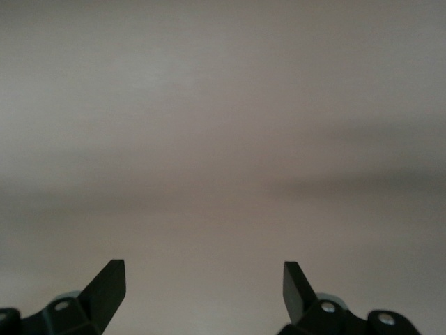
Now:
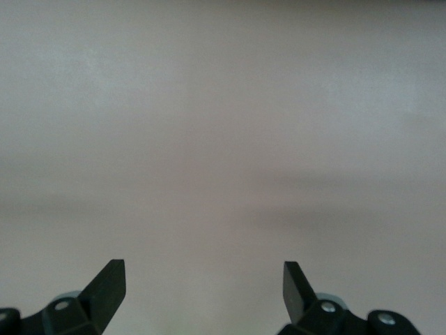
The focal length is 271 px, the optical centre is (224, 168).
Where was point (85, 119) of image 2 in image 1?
[191, 145]
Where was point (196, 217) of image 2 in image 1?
[331, 242]
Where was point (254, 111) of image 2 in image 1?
[404, 101]
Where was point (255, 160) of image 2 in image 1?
[408, 166]
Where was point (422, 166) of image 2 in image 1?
out of view
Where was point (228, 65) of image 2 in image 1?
[362, 46]
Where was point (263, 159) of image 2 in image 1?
[421, 163]
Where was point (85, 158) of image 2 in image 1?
[196, 186]
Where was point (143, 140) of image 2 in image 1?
[258, 159]
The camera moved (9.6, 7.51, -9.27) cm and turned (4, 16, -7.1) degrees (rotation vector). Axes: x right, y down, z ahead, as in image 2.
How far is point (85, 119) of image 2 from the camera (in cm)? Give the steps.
In image 1: (191, 145)
Lens distortion: small
With the camera's turn undone = (191, 145) rotated by (-4, -16, 7.1) degrees = (112, 154)
Parallax in y = 154 - 119 = 35 px
Pixels from centre = 154 - 168 = -14 px
Depth = (focal length * move down - pixels from centre * move ahead) / parallax = (271 * 7.51 - (-14) * (-9.27)) / 35 = (2035.21 - 129.78) / 35 = 1905.43 / 35 = 54.4 cm
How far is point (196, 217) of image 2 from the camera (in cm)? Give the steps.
In image 1: (331, 242)
Lens distortion: small
With the camera's turn undone = (331, 242) rotated by (-4, -16, 7.1) degrees = (241, 265)
Parallax in y = 265 - 217 = 48 px
Pixels from centre = 265 - 168 = 97 px
Depth = (focal length * move down - pixels from centre * move ahead) / parallax = (271 * 7.51 - 97 * (-9.27)) / 48 = (2035.21 - (-899.19)) / 48 = 2934.4 / 48 = 61.1 cm
